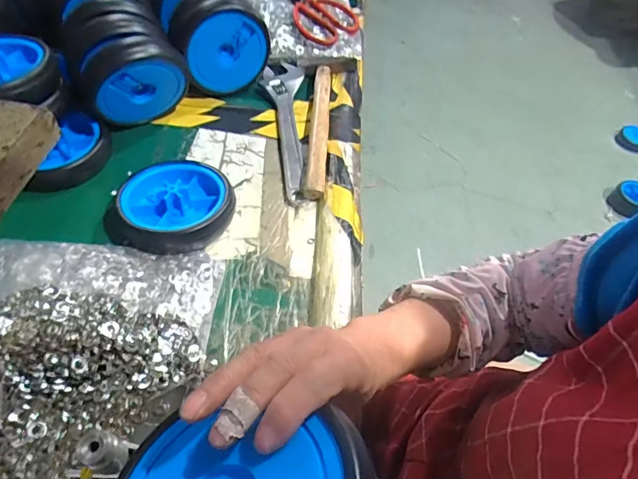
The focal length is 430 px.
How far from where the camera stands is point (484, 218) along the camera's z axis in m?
1.51

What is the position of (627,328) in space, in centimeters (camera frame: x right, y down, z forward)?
(16.7, 4.8, 23.2)

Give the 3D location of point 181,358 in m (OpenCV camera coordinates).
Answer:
(-0.132, 0.115, 0.414)

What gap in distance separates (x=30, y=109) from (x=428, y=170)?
1.55 metres

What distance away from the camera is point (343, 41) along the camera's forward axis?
742mm

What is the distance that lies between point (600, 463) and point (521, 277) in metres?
0.19

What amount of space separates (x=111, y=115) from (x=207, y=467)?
502 mm

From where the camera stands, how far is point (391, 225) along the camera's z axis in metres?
1.45

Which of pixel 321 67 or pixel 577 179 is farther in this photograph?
pixel 577 179

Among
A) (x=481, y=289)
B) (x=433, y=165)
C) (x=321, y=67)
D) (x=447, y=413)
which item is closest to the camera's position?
(x=481, y=289)

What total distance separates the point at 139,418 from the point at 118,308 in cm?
10.6

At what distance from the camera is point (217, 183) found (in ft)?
1.74

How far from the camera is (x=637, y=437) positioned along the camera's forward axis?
7.90 inches

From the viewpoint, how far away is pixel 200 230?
47.5 cm

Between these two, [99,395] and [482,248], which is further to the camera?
[482,248]

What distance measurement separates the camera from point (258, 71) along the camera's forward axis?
2.149 feet

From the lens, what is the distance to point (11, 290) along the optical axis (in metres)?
0.43

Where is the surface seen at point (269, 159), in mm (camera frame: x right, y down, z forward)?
(-69, -112, 601)

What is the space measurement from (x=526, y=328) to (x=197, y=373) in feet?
1.00

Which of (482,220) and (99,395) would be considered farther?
(482,220)

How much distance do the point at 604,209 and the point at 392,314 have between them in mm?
1596

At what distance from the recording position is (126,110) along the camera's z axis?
57.6 cm

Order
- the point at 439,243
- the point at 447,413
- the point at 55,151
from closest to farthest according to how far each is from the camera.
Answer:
1. the point at 447,413
2. the point at 55,151
3. the point at 439,243
